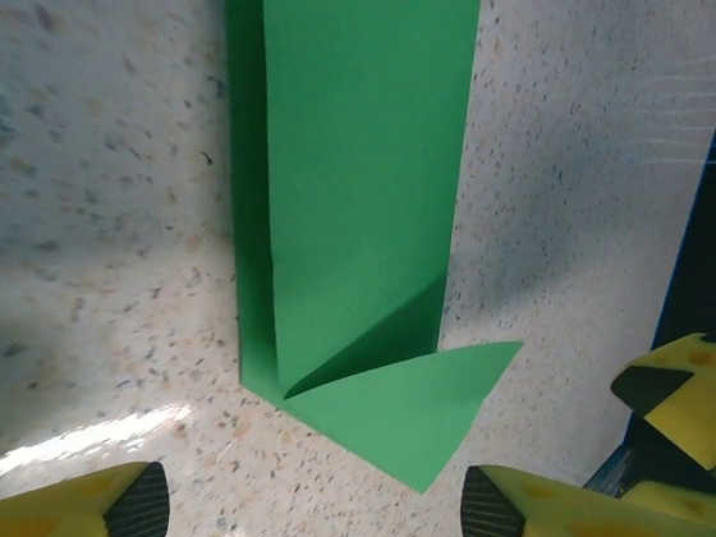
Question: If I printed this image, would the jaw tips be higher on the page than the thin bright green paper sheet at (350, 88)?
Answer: No.

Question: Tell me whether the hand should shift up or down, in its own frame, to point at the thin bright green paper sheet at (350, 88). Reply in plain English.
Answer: To aim directly at the thin bright green paper sheet at (350, 88), the end effector must shift, in its own frame, up.

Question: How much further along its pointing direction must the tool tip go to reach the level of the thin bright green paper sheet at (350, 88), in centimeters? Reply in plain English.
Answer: The approach-axis offset between the TCP and the thin bright green paper sheet at (350, 88) is 7.7 centimeters.

